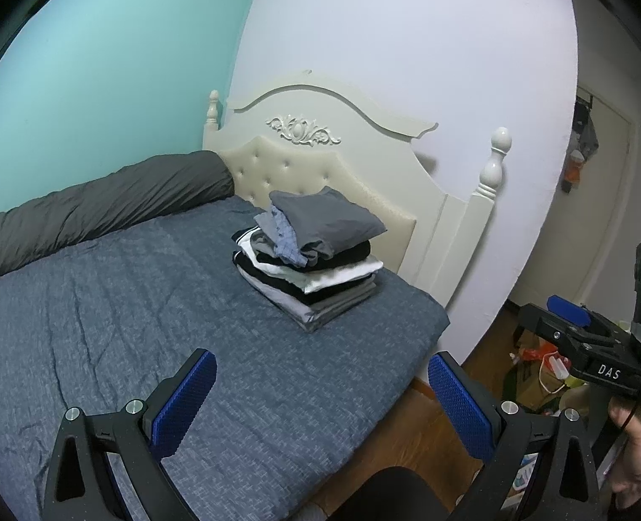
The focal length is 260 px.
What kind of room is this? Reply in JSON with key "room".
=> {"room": "bedroom"}
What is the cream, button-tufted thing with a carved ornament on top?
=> a headboard
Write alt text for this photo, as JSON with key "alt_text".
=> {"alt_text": "Gripper jaws with blue pads in front of a bed with a stack of folded clothes on it"}
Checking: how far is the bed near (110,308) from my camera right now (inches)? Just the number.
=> 20.2
